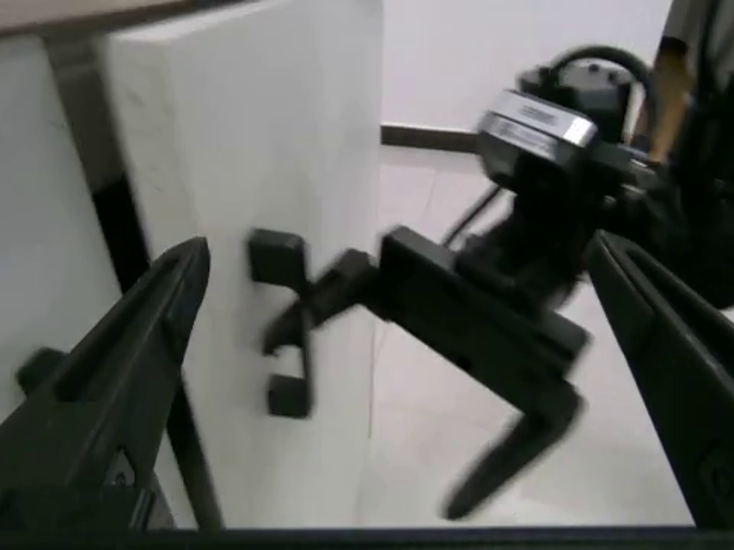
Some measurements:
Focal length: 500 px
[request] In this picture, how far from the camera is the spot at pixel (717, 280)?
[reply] 26.2 centimeters.
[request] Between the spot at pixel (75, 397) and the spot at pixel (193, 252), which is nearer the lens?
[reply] The spot at pixel (75, 397).
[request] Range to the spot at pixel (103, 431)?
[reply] 7.3 centimeters.
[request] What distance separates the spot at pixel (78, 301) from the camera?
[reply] 17.0 centimeters.
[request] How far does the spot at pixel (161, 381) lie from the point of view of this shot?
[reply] 9.7 centimeters.
